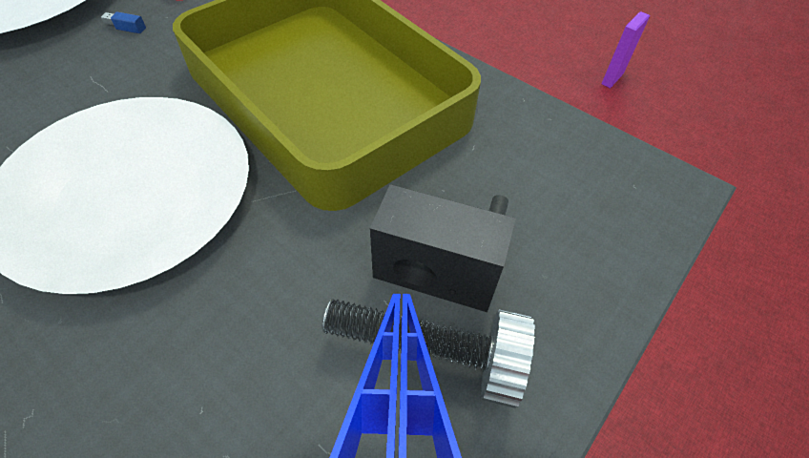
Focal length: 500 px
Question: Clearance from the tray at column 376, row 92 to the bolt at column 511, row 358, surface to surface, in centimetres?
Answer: 8.2

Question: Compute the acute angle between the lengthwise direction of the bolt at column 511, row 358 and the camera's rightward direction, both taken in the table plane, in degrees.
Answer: 14

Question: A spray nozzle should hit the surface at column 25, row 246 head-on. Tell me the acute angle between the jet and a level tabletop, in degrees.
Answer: 67

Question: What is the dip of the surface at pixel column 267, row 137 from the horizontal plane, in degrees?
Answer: 90

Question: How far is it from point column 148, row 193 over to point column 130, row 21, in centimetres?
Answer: 20.6

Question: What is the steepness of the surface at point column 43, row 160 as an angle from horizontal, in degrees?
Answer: 23

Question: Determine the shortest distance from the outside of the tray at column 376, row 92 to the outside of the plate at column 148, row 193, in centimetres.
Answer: 0.9

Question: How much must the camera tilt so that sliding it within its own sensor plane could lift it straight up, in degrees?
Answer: 55

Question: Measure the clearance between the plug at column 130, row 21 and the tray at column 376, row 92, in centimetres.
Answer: 7.0

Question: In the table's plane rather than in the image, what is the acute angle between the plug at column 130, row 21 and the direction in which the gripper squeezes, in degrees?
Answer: 13

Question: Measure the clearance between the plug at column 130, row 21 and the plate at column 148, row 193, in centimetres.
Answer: 11.6

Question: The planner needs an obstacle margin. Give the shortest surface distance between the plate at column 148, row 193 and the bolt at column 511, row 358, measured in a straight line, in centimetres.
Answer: 9.1

